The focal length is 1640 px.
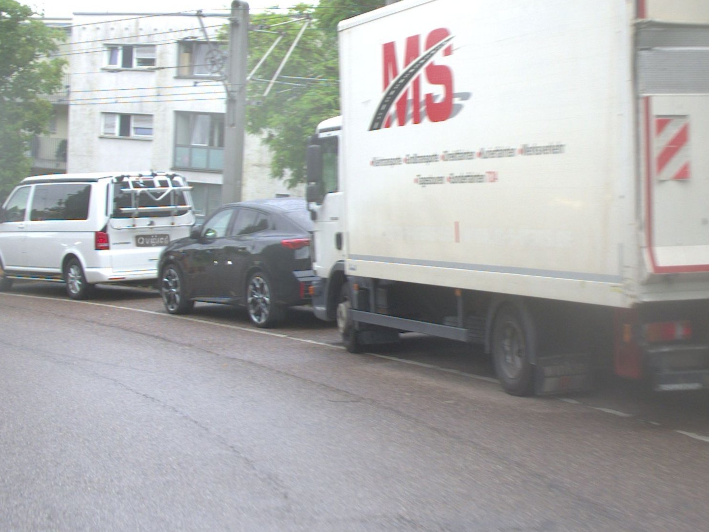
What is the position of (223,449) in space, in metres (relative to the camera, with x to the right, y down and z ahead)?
(-0.87, 1.21, 10.95)

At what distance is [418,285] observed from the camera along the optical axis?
1640 cm

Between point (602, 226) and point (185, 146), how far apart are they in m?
54.0

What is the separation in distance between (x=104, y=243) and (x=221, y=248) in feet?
13.1

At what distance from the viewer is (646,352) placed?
467 inches

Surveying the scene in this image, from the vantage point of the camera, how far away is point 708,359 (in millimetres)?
11072

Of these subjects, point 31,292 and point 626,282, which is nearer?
point 626,282

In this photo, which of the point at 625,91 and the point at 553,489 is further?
the point at 625,91

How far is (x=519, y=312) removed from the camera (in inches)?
517

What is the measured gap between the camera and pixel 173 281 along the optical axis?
2294 centimetres

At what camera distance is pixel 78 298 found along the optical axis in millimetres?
25685

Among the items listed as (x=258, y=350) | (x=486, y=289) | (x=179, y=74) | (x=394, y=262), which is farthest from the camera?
(x=179, y=74)

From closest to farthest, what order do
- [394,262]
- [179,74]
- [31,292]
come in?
[394,262], [31,292], [179,74]

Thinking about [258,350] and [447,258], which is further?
[258,350]

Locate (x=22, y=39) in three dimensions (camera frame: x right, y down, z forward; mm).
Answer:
(-6133, -4158, 30488)

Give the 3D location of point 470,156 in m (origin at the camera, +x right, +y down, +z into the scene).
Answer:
(0.96, -0.90, 13.61)

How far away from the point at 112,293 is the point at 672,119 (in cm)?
1688

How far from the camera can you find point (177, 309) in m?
23.5

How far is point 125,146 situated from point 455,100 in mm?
53504

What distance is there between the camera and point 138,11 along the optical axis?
6569cm

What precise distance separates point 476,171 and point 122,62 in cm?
5454

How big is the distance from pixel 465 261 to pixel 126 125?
53879 millimetres

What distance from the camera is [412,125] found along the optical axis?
14887mm
